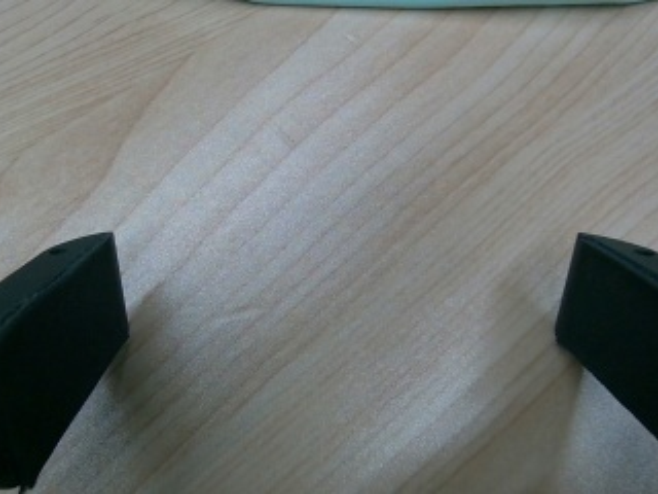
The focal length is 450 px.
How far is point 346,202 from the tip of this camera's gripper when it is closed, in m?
0.008

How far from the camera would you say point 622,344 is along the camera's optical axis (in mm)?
75

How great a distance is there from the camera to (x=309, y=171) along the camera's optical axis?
112 millimetres

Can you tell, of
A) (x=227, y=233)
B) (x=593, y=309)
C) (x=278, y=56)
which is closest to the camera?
(x=593, y=309)

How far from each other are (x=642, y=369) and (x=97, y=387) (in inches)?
3.85

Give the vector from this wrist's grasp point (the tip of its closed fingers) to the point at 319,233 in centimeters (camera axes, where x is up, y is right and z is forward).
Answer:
(-0.1, -0.1, -0.3)

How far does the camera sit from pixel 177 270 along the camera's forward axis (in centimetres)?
10.0

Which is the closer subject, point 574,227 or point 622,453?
point 622,453

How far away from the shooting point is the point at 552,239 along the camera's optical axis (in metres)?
0.108

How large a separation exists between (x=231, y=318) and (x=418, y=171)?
58 millimetres

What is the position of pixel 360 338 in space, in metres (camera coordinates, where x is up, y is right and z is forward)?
(-0.019, 0.007, 0.096)

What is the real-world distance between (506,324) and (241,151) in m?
0.075

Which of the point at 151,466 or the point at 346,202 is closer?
the point at 151,466

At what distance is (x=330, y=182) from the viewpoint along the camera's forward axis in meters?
0.111

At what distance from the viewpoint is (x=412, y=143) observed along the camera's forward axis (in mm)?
117

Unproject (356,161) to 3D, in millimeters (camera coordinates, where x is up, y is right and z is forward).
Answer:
(22, 7, 114)

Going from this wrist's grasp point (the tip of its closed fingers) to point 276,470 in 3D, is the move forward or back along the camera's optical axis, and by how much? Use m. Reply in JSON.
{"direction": "back", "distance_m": 0.023}

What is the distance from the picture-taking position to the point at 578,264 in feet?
0.270

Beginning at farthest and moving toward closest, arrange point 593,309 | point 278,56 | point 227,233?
1. point 278,56
2. point 227,233
3. point 593,309

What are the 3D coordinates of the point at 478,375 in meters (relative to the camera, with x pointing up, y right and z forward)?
(-0.027, 0.031, 0.094)

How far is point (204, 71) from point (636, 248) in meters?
0.111

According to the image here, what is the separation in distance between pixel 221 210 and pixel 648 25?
0.139 metres

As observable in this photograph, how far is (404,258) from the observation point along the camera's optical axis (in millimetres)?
104

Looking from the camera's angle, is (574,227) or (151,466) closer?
(151,466)

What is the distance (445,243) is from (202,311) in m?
0.057

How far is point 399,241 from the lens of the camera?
10.5 cm

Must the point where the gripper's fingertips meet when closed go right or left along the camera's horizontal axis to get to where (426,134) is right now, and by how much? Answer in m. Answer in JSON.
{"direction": "right", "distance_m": 0.027}
